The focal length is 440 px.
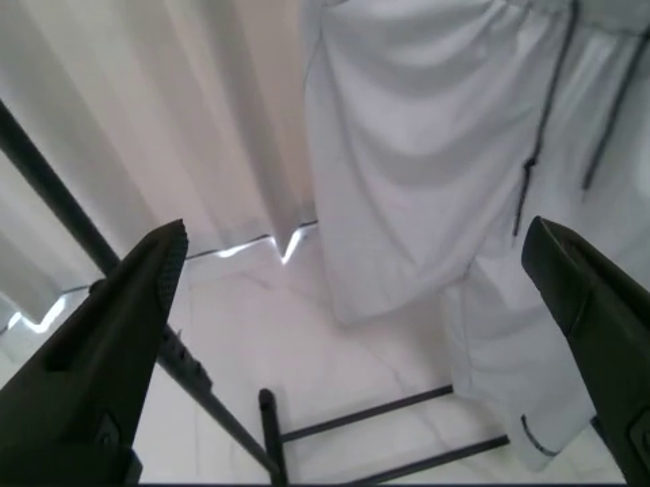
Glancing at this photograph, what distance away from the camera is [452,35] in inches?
14.14

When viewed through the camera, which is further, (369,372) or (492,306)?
(369,372)

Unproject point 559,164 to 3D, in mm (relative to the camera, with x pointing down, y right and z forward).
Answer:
(-67, 197, 370)

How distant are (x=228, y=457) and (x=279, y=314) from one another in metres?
0.407

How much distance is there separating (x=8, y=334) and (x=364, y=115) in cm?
145.1

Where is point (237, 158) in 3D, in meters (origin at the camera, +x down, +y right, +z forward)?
(-0.227, -0.233, 1.181)

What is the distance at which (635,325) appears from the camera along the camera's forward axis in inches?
4.25

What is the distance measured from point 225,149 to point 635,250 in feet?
3.309

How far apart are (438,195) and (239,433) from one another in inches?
21.65

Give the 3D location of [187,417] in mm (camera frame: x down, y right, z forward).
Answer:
(449, -353, 1130)

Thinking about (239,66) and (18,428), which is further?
(239,66)

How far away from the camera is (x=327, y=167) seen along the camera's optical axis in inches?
22.28

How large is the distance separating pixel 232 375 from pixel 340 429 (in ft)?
1.086

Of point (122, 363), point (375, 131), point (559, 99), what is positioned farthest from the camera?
point (375, 131)

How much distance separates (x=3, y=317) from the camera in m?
1.374

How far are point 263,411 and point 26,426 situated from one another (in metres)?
1.073

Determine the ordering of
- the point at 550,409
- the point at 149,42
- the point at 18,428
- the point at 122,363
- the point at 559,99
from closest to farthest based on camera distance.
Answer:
the point at 18,428 < the point at 122,363 < the point at 559,99 < the point at 550,409 < the point at 149,42

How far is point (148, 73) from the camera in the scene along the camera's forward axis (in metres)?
0.995

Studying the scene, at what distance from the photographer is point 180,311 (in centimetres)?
135.0

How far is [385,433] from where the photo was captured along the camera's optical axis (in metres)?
1.037

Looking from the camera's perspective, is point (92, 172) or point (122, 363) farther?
point (92, 172)

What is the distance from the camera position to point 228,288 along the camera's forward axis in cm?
138.9

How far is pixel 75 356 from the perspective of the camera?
108mm
